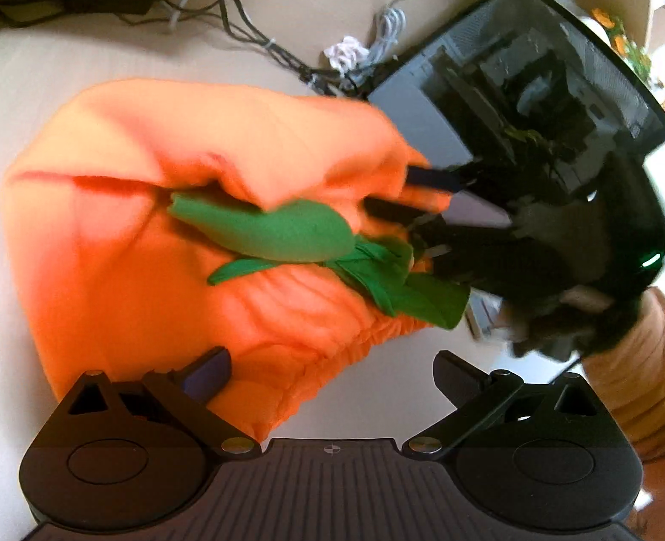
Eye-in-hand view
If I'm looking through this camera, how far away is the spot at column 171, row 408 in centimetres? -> Approximately 7.0 centimeters.
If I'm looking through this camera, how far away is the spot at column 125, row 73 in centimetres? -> Approximately 17.9 centimeters.
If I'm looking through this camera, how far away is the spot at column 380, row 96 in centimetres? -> Approximately 47.3 centimeters.
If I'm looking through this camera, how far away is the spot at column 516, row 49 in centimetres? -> Approximately 33.0 centimeters.
